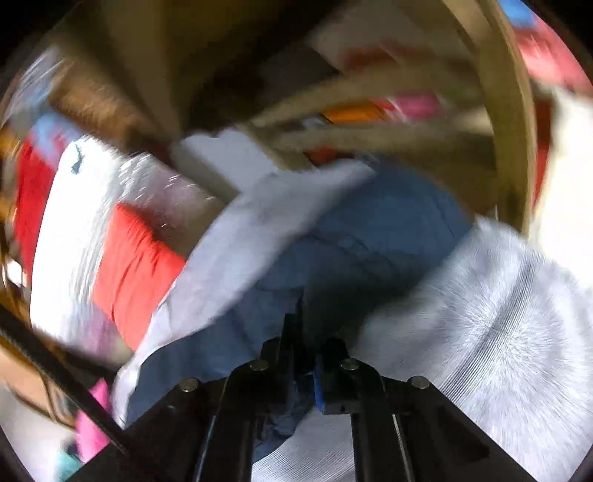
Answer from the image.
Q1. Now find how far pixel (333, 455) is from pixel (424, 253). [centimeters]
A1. 12.7 cm

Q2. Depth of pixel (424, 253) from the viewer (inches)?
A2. 4.5 in

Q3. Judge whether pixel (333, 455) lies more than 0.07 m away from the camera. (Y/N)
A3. Y

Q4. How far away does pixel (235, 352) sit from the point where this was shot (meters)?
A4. 0.146 m

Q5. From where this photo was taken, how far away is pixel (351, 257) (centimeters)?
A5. 13.4 cm

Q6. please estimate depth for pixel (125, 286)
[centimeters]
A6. 54.5 cm

